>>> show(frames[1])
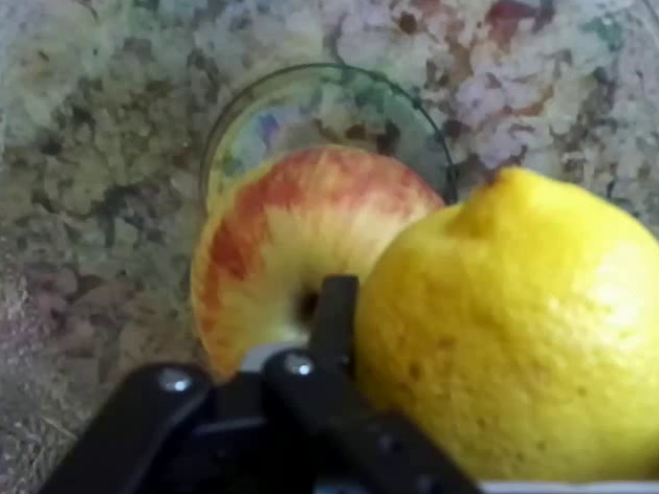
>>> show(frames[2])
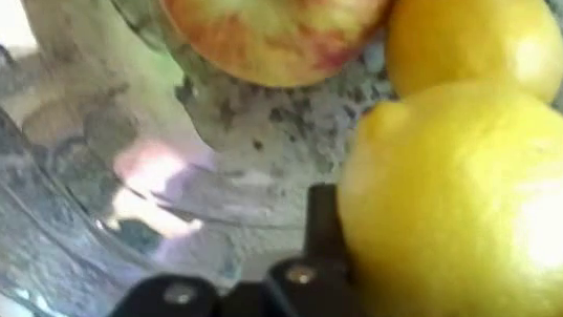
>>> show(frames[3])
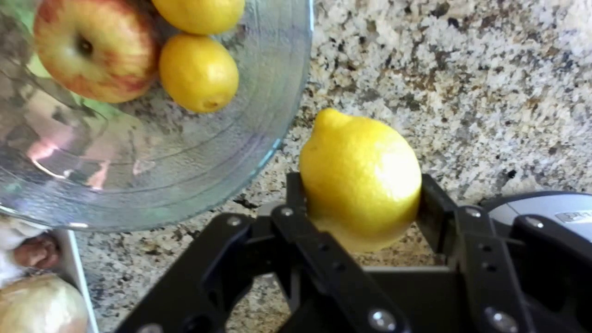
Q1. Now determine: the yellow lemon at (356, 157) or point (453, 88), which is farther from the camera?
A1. point (453, 88)

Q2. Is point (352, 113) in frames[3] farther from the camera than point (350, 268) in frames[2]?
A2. yes

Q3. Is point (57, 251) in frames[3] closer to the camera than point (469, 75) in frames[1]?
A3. no

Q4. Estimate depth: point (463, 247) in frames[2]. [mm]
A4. 130 millimetres

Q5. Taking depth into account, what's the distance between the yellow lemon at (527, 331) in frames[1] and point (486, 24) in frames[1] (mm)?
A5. 155 millimetres

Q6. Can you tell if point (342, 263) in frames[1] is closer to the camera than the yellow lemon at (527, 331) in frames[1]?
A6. no

